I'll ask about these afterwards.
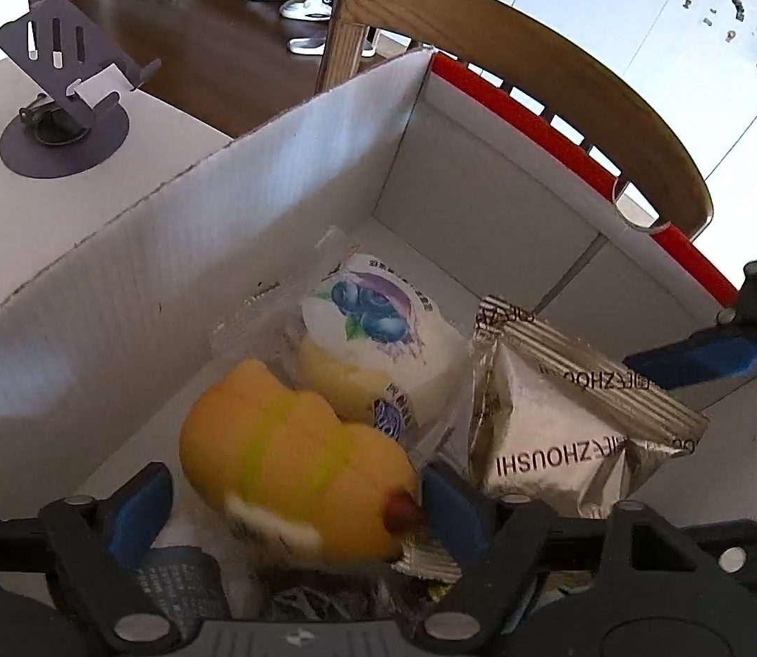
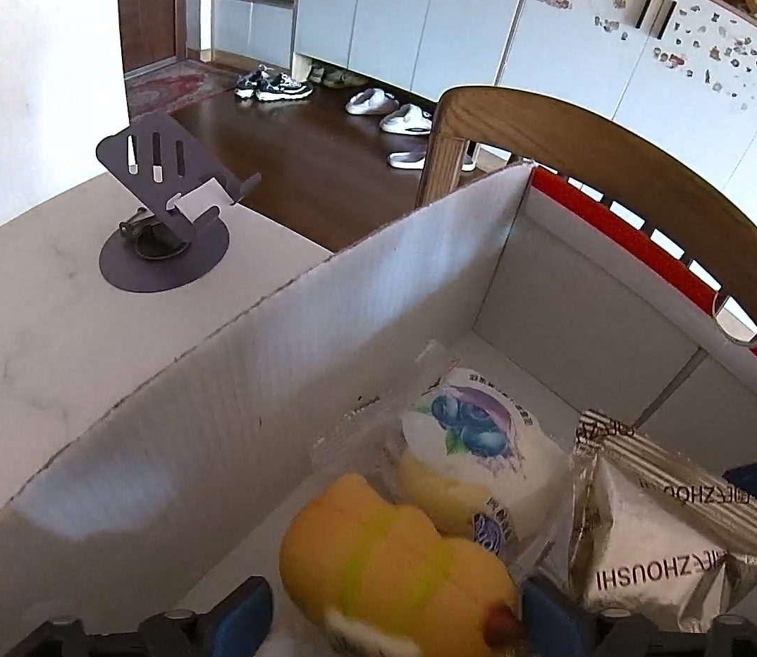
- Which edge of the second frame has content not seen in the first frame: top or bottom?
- top
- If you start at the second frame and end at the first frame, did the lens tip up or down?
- down
